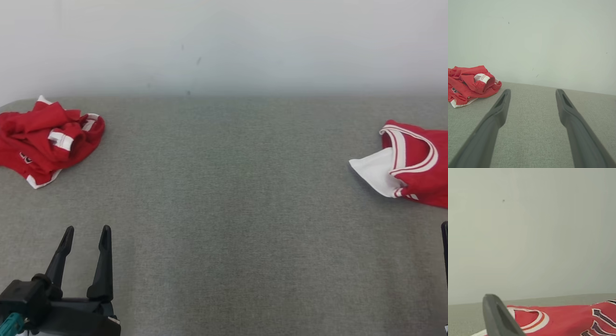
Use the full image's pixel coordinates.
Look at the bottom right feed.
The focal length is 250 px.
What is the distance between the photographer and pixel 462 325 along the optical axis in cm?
40.5

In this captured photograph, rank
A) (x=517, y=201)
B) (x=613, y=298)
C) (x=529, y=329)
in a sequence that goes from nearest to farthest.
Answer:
(x=529, y=329)
(x=613, y=298)
(x=517, y=201)

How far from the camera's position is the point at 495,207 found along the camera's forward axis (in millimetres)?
610

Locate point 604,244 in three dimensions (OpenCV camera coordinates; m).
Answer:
(0.159, -0.012, 0.670)

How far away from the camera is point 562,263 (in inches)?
26.05

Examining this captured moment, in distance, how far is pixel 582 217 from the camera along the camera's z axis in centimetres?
64.9

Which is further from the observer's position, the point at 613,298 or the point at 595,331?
the point at 613,298

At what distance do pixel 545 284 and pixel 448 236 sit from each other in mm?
274

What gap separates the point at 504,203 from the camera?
612 millimetres

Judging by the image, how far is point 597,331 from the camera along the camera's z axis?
12.94 inches

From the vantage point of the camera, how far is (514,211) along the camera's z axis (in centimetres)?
62.0

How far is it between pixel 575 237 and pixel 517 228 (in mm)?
136

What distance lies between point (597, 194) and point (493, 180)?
0.228 metres

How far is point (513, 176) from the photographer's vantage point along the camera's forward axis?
0.606 meters

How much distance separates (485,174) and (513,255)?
200 millimetres

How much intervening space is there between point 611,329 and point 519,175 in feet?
1.316

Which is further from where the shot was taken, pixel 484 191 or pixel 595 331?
pixel 484 191

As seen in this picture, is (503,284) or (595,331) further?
(503,284)

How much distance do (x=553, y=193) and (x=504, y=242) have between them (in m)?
0.149

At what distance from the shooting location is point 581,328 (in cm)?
31.9

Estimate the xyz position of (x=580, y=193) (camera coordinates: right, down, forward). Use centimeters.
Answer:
(9.8, -12.5, 63.9)

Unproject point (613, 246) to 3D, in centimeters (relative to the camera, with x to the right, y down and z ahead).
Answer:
(17.9, -0.7, 67.4)

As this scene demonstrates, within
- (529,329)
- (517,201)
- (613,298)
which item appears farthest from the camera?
(517,201)
